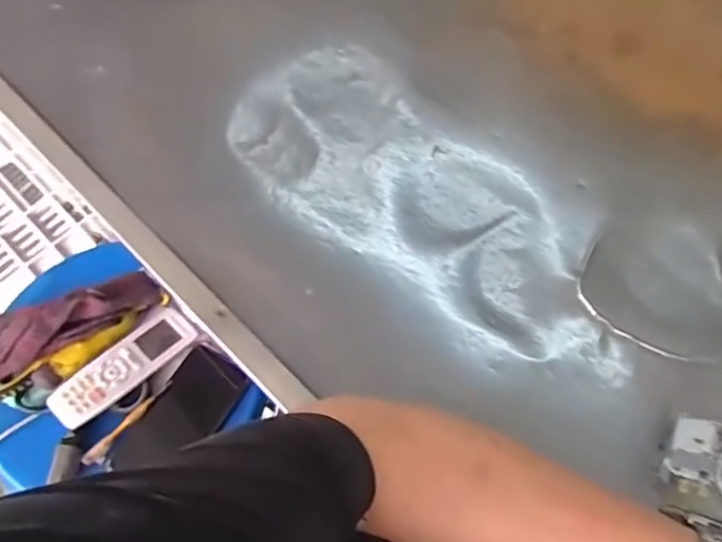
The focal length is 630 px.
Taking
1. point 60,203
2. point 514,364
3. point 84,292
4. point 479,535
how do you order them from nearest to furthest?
point 479,535
point 514,364
point 84,292
point 60,203

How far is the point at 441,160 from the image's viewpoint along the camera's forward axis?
2.047 ft

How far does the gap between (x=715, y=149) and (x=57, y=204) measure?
82.9 centimetres

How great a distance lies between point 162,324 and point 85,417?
4.98 inches

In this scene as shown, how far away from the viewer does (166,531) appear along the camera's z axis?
0.738 ft

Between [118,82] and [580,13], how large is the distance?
0.502m

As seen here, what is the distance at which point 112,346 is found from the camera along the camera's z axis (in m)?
0.703

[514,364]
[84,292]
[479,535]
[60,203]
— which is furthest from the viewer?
[60,203]

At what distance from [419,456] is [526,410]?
0.226 metres

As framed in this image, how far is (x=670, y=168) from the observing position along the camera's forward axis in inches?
24.20

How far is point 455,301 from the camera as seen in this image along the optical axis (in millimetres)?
566

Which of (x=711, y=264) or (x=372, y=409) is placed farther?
(x=711, y=264)

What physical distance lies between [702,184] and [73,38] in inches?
26.30

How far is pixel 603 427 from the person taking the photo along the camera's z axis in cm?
51.3

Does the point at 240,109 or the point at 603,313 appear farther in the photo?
the point at 240,109

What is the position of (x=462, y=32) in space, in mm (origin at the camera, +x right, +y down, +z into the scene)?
(113, -265, 689)

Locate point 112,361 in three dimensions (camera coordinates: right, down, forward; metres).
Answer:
(-0.272, 0.098, 0.695)

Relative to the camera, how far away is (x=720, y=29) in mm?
677

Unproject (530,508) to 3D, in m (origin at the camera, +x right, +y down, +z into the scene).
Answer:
(0.085, 0.118, 0.316)

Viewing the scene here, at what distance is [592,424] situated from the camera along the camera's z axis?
51.4cm

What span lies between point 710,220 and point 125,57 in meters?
0.621

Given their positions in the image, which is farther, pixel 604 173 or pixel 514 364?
pixel 604 173

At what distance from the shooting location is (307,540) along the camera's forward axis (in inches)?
11.19
